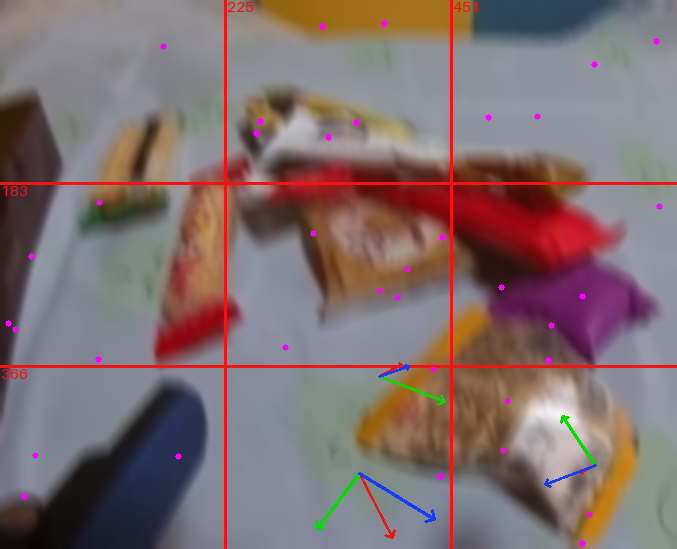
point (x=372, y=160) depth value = 29.9cm
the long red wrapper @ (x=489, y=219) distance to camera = 26.2cm
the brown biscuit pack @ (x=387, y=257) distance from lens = 27.1cm
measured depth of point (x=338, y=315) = 27.4cm
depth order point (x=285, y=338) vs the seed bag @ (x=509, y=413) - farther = point (x=285, y=338)
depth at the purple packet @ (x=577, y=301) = 23.8cm
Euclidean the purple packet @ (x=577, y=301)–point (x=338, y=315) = 10.6cm
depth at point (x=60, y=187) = 36.8cm
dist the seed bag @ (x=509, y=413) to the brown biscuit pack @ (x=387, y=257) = 9.9cm
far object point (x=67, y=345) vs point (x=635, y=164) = point (x=635, y=164)
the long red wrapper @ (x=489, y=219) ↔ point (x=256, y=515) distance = 16.1cm
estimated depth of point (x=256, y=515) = 20.8cm
